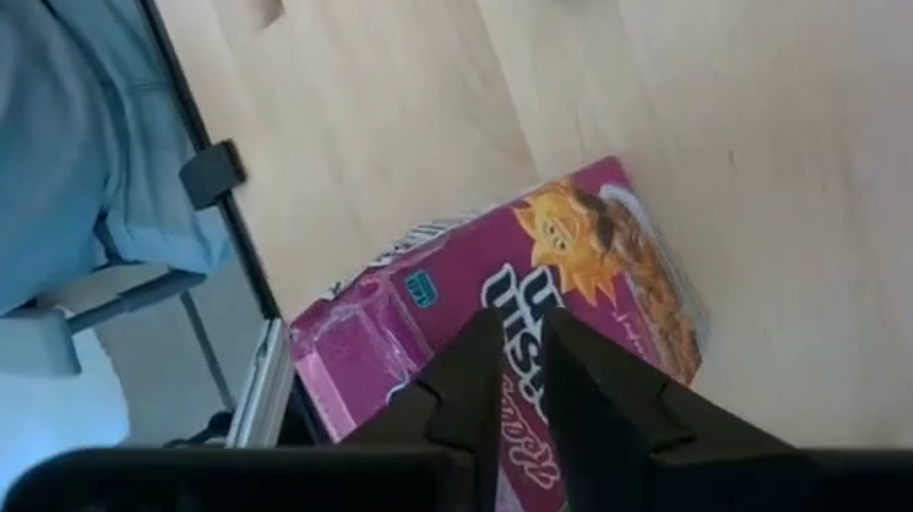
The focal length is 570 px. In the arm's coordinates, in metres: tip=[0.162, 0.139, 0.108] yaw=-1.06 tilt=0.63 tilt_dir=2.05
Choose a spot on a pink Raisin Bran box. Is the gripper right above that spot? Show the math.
Pink Raisin Bran box: at (551, 249)
Going straight down, the gripper lands at: (679, 203)
Gap right in the image ≈ -0.011 m
Gap up in the image ≈ 0.003 m
Image right, in the arm's axes = (cos(yaw), sin(yaw)) = (cos(-1.06), sin(-1.06)) = (0.489, -0.872)
Image up, in the arm's axes = (-sin(yaw), cos(yaw)) = (0.872, 0.489)
Move = gap right × image right + gap up × image up = -0.011 × (0.489, -0.872) + 0.003 × (0.872, 0.489) = (-0.003, 0.011) m
Target = tip + move = (0.162, 0.139) + (-0.003, 0.011) = (0.159, 0.150) m
Distance to move = √((-0.003)² + 0.011²) = 0.011 m
Lined up (within 0.02 m)? 0.011 < 0.02, so yes
